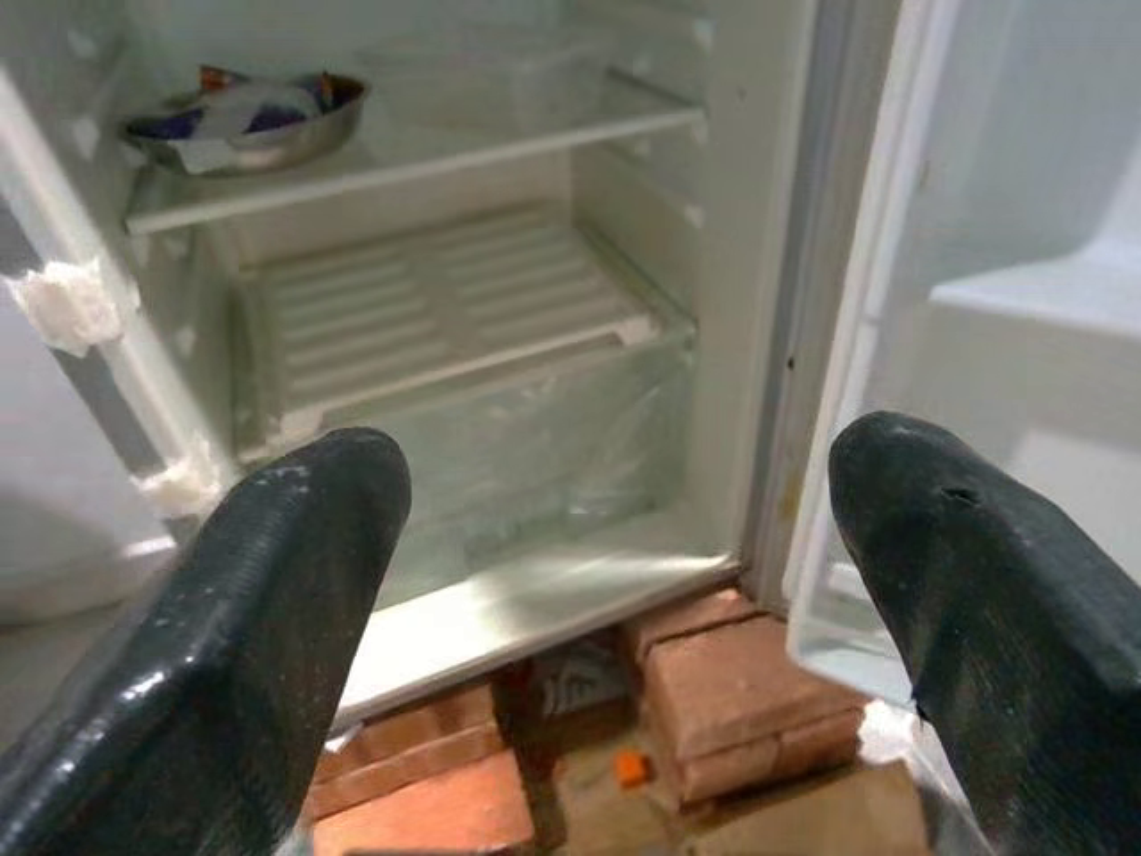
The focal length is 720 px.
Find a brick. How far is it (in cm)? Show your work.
Location: (726, 687)
Endpoints: (734, 625), (765, 735)
Span in pixels = sqrt((765 - 734)^2 + (735 - 625)^2) = 114 px
Actual span: about 10.5 cm
Depth = focal length * actual span / span in pixels = 720 * 10.5 / 114 = 66.3 cm
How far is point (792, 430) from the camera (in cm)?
55.6
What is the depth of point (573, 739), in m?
0.826
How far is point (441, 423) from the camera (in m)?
0.586
